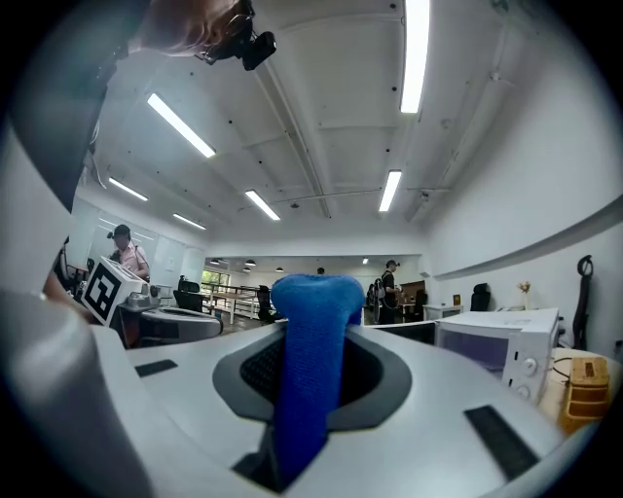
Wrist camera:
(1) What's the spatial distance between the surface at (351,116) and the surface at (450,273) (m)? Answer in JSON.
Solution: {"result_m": 3.55}
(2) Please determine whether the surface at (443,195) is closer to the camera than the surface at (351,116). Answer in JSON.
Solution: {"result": false}
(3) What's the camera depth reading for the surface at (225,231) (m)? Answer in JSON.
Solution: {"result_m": 5.19}
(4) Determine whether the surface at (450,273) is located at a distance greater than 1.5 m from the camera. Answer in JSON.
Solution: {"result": true}
